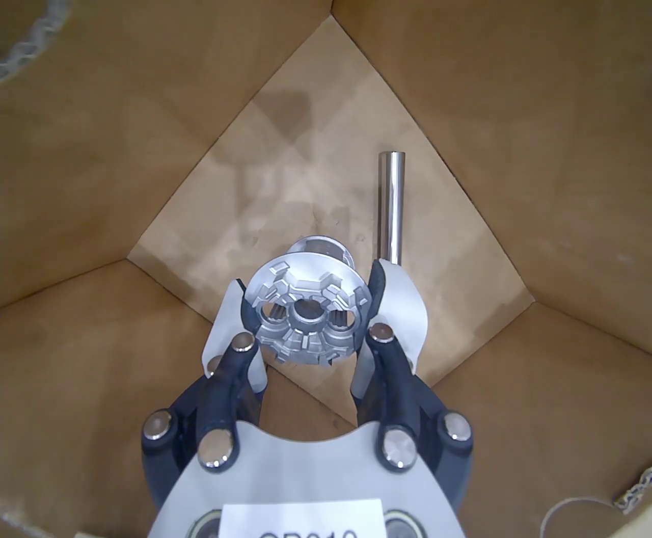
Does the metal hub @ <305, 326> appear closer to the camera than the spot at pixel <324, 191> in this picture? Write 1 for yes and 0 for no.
1

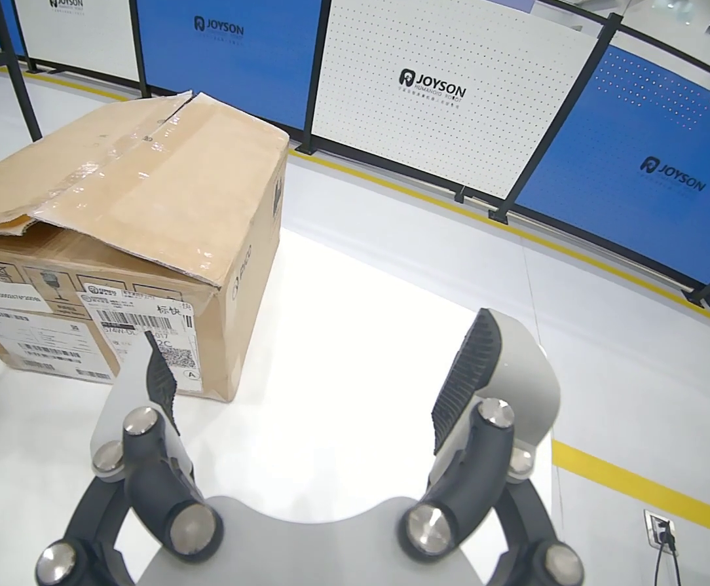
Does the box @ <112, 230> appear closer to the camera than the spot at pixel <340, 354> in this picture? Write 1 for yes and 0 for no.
1

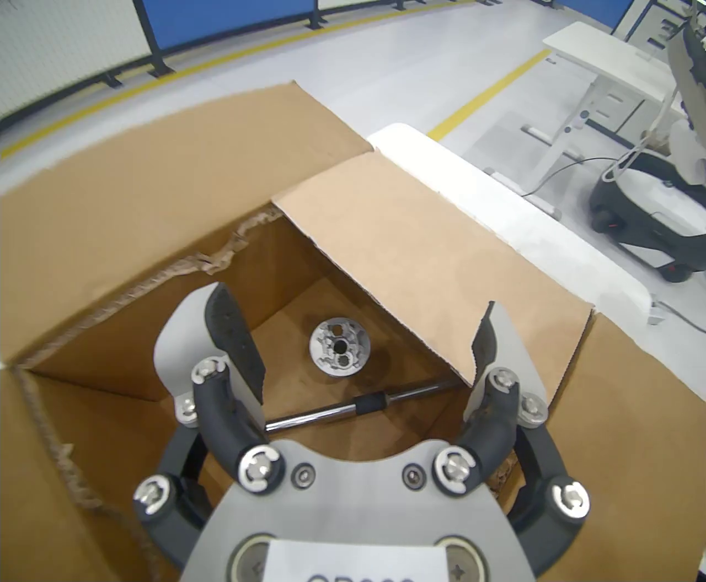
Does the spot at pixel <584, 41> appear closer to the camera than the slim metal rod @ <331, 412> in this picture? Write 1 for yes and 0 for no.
0

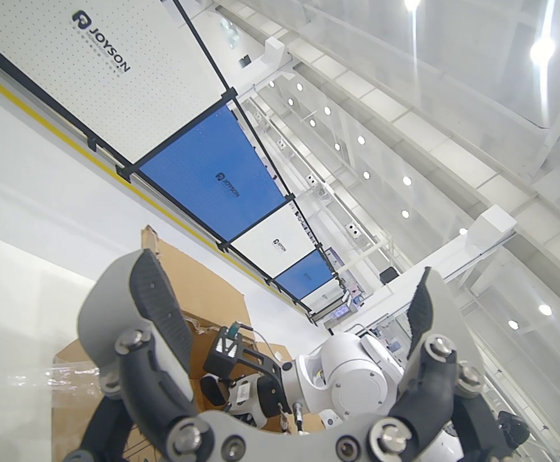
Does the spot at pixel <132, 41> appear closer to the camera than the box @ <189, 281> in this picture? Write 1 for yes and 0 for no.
0

